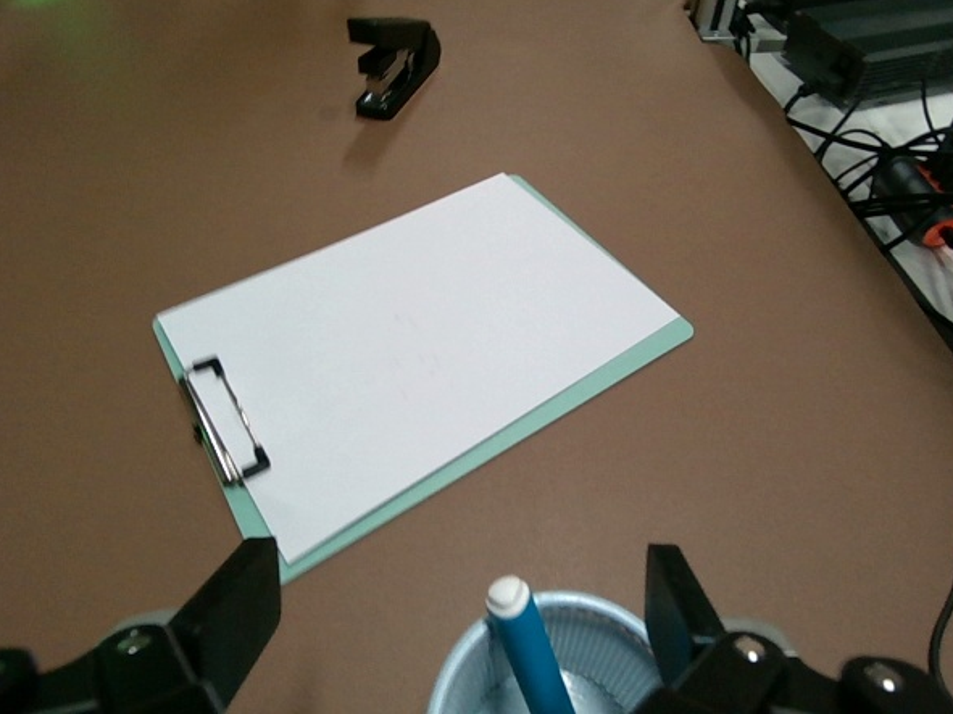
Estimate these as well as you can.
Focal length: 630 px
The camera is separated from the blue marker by 19.9 centimetres.
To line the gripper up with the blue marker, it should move 1.3 centimetres to the right and 3.6 centimetres down.
